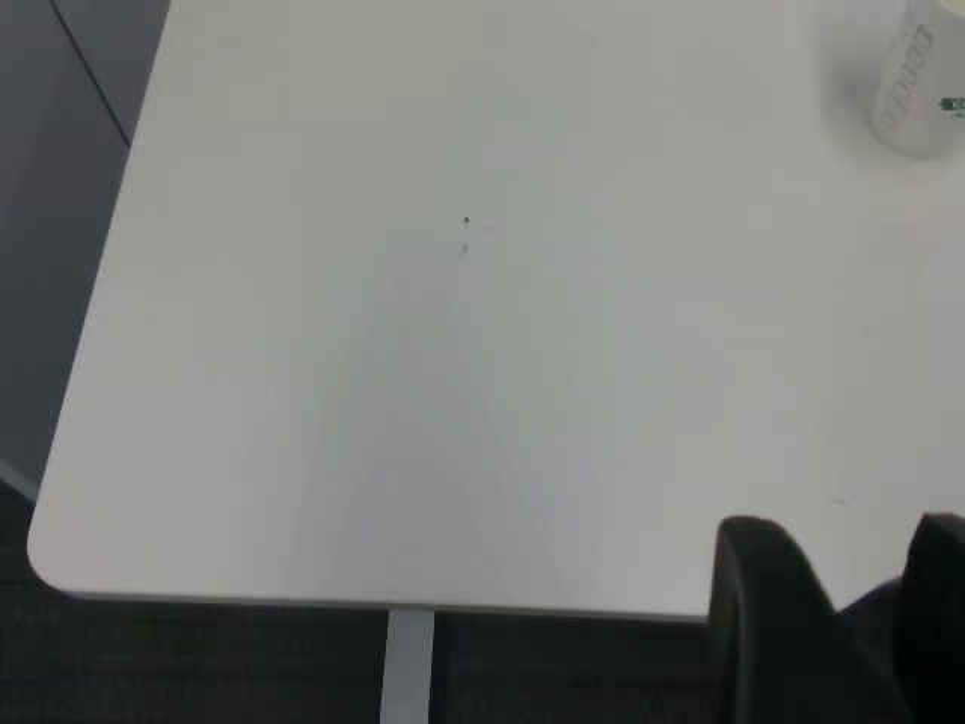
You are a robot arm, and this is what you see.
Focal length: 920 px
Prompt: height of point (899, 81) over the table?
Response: 44 millimetres

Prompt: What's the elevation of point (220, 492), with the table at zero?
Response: 0 millimetres

